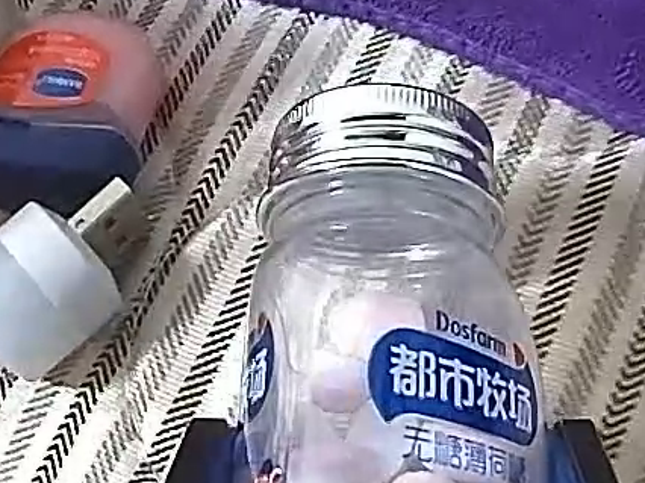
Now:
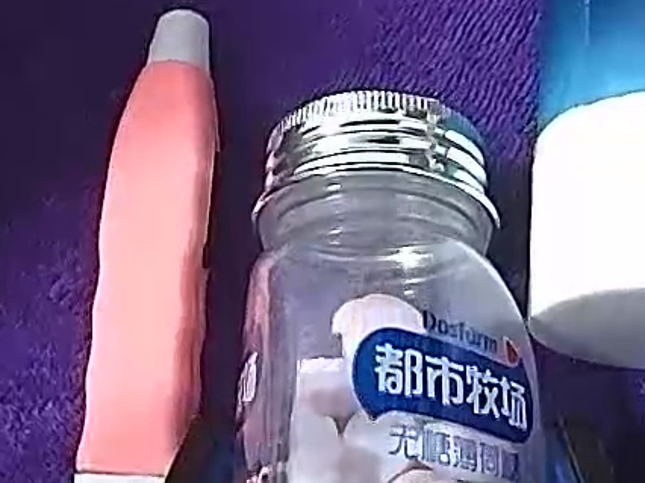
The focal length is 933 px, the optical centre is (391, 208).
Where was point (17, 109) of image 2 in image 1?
out of view
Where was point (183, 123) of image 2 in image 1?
out of view
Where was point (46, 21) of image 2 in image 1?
out of view
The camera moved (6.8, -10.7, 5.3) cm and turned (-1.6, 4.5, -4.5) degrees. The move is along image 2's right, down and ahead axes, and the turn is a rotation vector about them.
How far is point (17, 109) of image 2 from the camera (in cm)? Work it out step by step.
Same point in image 1: out of view, so can't triangulate
Estimated depth ≈ 15.1 cm
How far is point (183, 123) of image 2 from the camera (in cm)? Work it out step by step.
Same point in image 1: out of view, so can't triangulate
Estimated depth ≈ 13.7 cm
